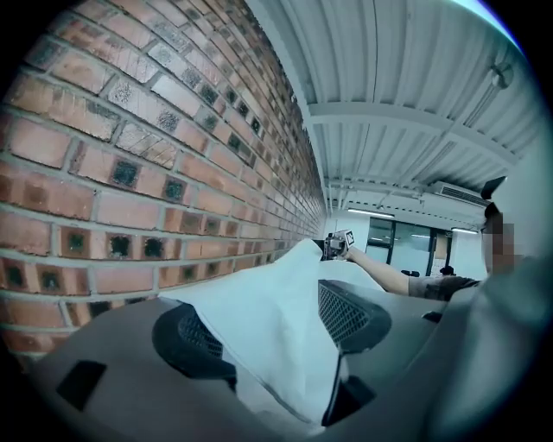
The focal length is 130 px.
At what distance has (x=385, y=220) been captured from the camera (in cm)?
338.4

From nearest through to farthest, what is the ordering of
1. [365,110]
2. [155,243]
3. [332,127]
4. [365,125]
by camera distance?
[155,243]
[365,110]
[365,125]
[332,127]

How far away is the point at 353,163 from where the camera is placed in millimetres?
1887

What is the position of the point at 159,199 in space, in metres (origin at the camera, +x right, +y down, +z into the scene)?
(-0.220, -0.037, 0.198)

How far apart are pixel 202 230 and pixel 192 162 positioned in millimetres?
163

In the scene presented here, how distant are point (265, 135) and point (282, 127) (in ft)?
0.567

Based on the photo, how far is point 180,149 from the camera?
0.695 feet

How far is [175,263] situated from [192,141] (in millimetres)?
273

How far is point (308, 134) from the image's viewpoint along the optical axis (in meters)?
0.997

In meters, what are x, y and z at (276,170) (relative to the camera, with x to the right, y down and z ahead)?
(0.005, -0.227, 0.586)

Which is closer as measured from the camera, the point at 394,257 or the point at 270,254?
the point at 270,254

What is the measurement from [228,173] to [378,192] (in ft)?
9.659

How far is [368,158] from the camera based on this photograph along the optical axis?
164.2cm

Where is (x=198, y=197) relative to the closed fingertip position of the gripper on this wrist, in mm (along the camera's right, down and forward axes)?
(-187, -104, 165)

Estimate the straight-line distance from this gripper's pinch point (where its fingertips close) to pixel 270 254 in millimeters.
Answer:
566

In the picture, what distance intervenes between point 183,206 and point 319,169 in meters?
1.737

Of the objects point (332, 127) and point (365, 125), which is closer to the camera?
point (365, 125)

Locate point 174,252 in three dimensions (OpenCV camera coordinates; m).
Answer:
(-0.220, 0.073, 0.237)

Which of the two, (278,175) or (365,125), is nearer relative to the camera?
(278,175)

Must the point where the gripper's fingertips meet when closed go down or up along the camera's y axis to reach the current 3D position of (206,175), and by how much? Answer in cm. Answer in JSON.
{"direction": "up", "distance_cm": 15.7}

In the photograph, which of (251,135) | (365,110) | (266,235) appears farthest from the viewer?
(365,110)

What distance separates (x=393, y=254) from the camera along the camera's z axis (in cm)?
322.0

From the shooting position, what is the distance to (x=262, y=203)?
0.519 m

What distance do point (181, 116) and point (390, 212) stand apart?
4.712 metres

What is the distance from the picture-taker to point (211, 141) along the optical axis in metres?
0.271

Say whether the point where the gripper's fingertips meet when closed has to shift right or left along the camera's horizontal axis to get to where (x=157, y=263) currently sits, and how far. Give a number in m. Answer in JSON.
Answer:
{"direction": "left", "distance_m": 0.248}

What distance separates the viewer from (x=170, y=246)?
229 millimetres
